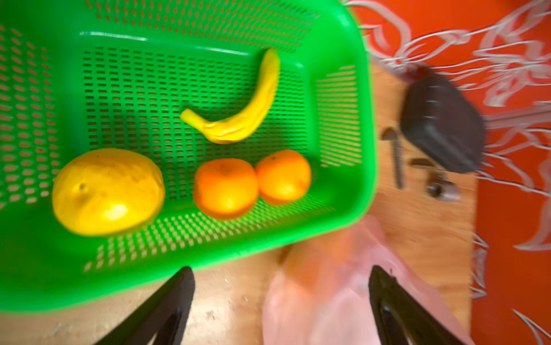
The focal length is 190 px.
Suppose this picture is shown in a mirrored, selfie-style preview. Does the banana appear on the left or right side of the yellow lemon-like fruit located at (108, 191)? left
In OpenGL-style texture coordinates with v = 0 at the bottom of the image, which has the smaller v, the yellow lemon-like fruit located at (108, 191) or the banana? the yellow lemon-like fruit
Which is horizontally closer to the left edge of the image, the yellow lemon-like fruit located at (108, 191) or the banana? the yellow lemon-like fruit
